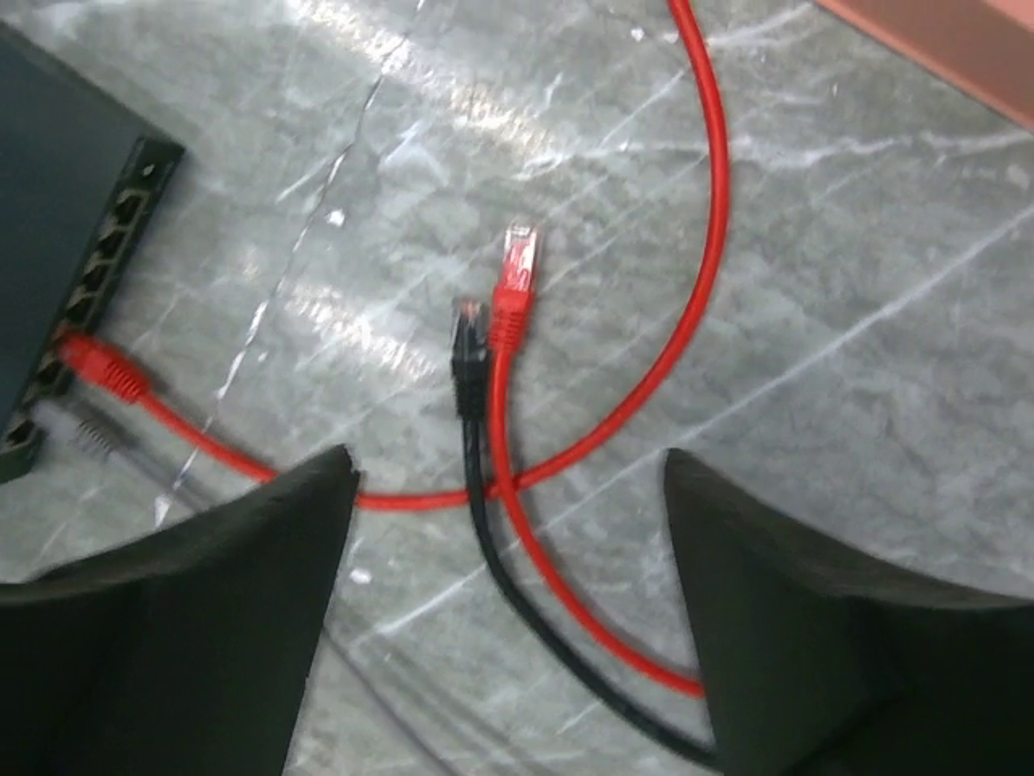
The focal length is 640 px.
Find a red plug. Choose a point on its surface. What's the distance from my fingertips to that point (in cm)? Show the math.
Where the fingertips would meet: pixel (506, 463), depth ≈ 14.9 cm
Red plug: pixel (514, 290), depth ≈ 21.8 cm
Ahead = object depth − fingertip depth = 21.8 − 14.9 = 6.9 cm
Right of the fingertips ≈ 0.0 cm
Down from the fingertips ≈ -5.1 cm
Straight-line distance = √(ahead² + right² + down²) = √(6.9² + 0.0² + (-5.1)²) = 8.6 cm
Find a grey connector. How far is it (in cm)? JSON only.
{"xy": [73, 424], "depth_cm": 24.3}
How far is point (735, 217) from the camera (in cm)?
21.6
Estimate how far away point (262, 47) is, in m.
0.221
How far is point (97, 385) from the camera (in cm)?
25.5
